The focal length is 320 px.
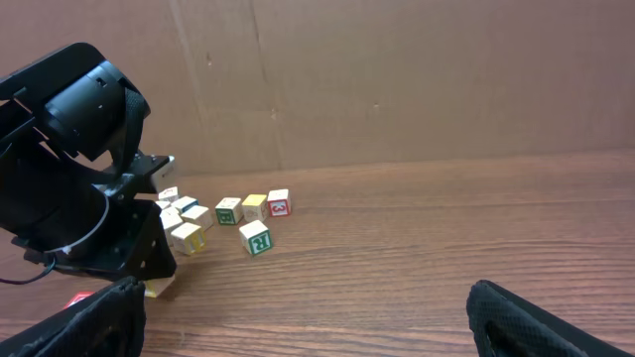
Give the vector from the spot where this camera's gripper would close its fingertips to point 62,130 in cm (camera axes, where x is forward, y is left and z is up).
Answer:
(11.5, 16.6, 6.6)

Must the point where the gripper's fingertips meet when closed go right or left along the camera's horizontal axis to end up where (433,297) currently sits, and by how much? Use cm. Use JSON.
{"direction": "right", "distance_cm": 11.7}

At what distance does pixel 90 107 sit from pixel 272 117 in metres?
0.403

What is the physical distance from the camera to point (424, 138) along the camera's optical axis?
58.9 centimetres

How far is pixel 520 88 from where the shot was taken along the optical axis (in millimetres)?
533

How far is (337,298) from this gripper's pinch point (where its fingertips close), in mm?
254

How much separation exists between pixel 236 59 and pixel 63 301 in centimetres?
43.8

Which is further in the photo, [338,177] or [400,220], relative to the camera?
[338,177]

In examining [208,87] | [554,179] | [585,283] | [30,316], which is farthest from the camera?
[208,87]

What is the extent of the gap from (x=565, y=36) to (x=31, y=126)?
668 millimetres

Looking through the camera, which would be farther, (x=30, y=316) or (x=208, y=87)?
(x=208, y=87)

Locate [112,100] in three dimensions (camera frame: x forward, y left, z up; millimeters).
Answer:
(229, 145, 55)

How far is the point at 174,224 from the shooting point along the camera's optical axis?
0.451 m

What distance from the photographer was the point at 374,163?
622mm

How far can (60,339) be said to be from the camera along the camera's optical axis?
6.2cm

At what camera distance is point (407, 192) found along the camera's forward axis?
1.667 feet

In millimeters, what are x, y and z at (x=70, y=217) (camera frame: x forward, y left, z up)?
(236, 181, -30)

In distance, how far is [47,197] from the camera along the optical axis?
221mm

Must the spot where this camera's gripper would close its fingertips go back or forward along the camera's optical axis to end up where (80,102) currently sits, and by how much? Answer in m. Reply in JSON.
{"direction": "forward", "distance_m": 0.121}

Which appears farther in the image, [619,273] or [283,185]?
[283,185]

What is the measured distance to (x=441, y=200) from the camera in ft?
1.558

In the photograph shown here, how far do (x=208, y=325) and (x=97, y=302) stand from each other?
28.1cm

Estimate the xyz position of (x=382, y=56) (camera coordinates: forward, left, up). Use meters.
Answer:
(0.540, -0.114, 0.204)

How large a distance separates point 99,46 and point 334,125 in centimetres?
46.7

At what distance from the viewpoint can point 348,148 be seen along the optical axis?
617 mm

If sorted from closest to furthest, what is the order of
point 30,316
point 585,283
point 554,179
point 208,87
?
point 585,283 → point 30,316 → point 554,179 → point 208,87

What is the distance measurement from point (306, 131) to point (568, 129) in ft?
1.502
